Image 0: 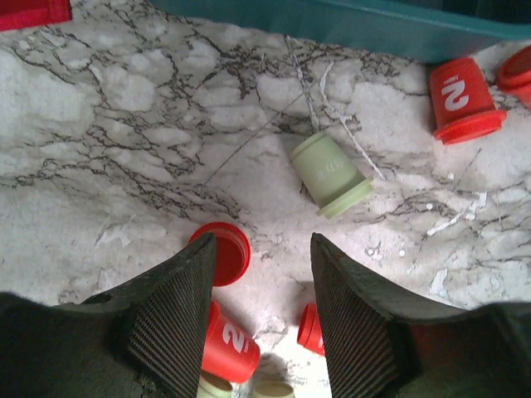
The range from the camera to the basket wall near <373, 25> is 149mm.
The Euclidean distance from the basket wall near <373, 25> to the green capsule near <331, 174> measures 72mm.
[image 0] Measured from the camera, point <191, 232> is 193mm away.
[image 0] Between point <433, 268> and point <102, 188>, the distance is 209mm.
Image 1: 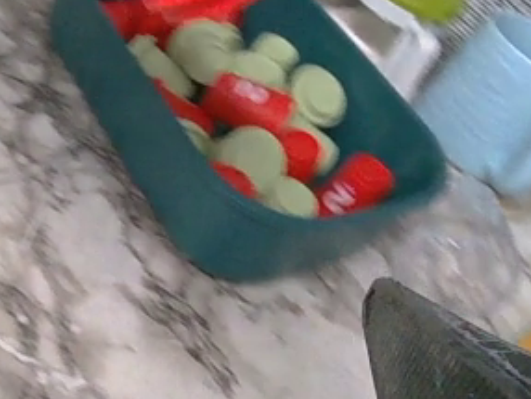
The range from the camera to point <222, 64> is 411mm.
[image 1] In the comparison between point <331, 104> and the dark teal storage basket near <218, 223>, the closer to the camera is the dark teal storage basket near <218, 223>.
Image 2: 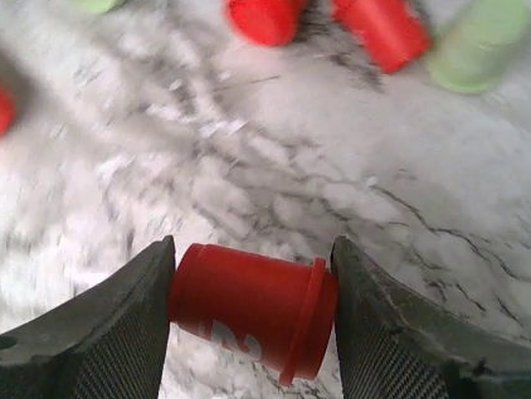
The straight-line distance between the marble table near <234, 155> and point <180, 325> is 151mm.
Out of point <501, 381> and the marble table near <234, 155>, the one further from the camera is the marble table near <234, 155>.
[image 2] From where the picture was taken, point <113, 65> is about 243mm away.
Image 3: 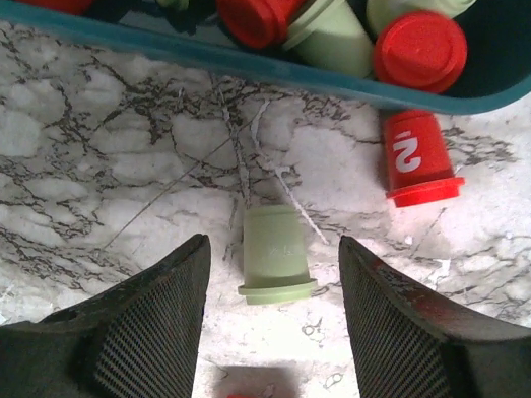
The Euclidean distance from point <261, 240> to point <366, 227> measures 66mm.
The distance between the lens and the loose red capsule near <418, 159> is 177mm.
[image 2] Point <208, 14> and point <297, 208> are 109mm apart.
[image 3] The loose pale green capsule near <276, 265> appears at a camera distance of 164mm.
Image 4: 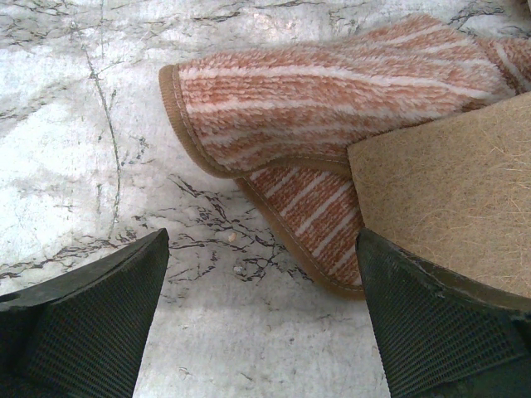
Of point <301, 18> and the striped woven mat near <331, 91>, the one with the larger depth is point <301, 18>.
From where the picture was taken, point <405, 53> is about 149mm away.
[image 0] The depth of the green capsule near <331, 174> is 168mm.
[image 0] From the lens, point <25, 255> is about 186mm away.
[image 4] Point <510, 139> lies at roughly 134mm from the camera.
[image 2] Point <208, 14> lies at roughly 248mm from the camera.
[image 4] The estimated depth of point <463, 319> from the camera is 67mm.
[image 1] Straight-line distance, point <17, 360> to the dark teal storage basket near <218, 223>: 106mm.
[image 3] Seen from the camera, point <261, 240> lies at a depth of 168mm.
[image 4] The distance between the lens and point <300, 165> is 175mm.
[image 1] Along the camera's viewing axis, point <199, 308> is 349mm out.
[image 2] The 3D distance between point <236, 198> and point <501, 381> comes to 196mm.
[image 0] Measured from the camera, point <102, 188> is 188mm away.
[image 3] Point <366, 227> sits 206mm from the camera.
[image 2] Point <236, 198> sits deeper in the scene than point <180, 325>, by 140mm.
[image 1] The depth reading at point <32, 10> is 448mm.
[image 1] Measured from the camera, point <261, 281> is 379mm away.
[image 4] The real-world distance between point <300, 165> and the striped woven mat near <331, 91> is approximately 48mm.
